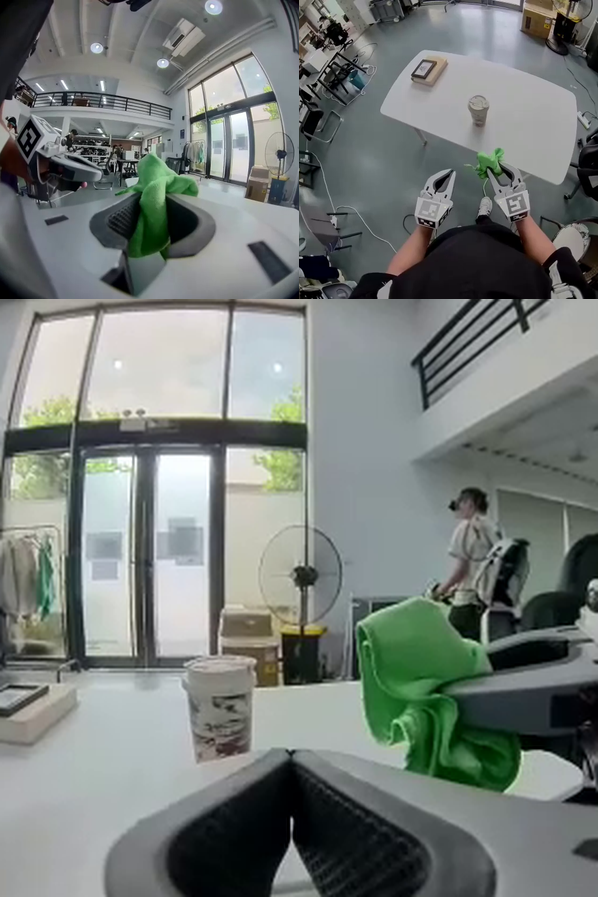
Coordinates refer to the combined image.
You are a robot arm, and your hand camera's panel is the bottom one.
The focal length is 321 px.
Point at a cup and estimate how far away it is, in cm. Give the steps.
Position in the image: (220, 706)
Endpoints: (189, 710), (251, 710)
Size in the image = 251 - 189 = 62 px
Real size ≈ 7.1 cm
Depth = focal length * real size / size in the image = 321 * 7.1 / 62 = 36.8 cm
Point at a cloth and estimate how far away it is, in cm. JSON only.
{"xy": [421, 693], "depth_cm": 17.4}
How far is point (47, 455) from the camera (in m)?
2.956
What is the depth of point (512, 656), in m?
0.197
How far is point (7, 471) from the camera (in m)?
2.847
